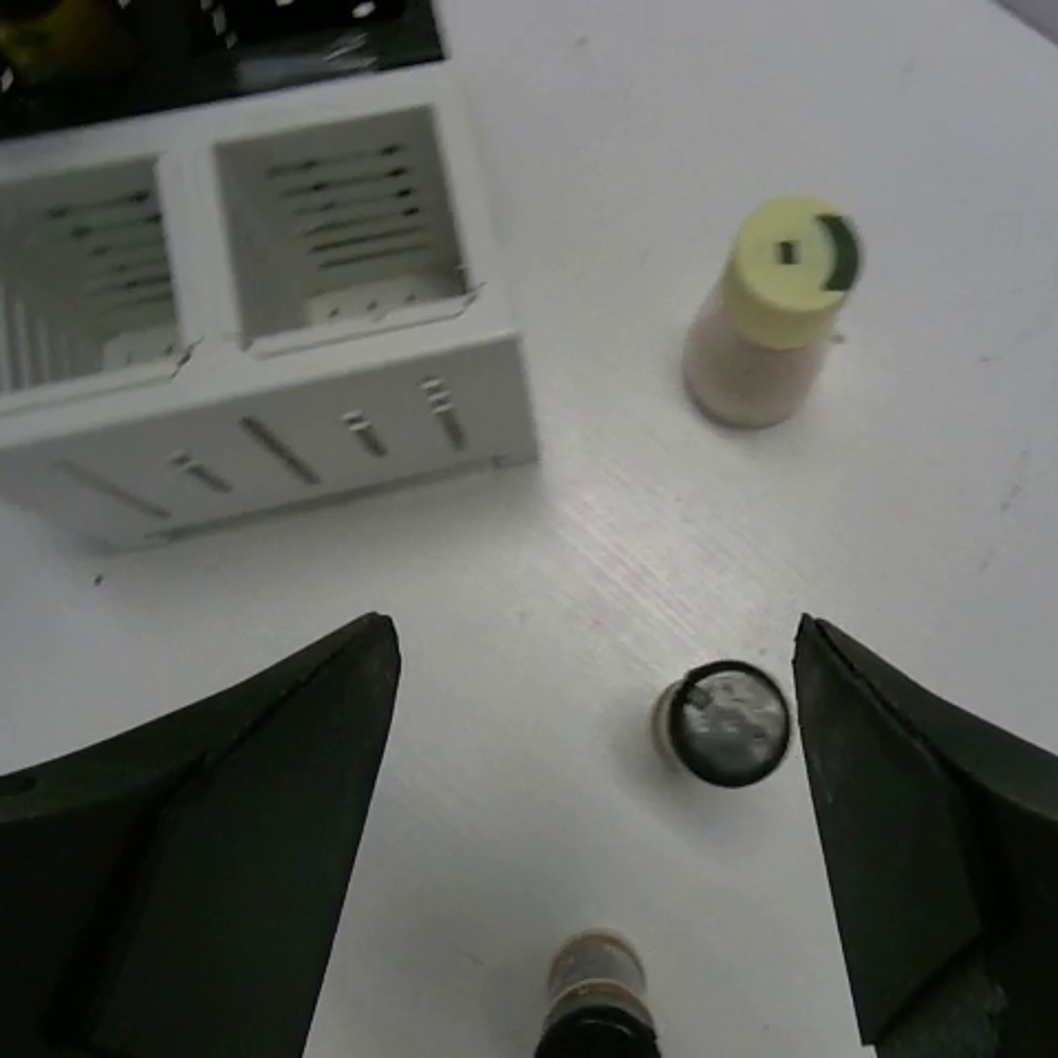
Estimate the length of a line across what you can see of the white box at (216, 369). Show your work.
Real size ≈ 15.4 cm
Endpoints: (169, 112), (243, 515)
Size in the image = √((243 − 169)² + (515 − 112)²) = 410 px
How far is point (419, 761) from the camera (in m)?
0.371
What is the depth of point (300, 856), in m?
0.108
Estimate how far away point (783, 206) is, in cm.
31.5
